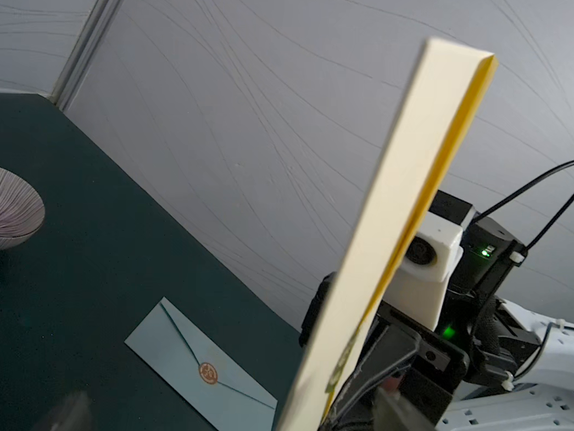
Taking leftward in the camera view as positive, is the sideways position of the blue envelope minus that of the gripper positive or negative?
Positive.
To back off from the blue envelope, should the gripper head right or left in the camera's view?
Right.
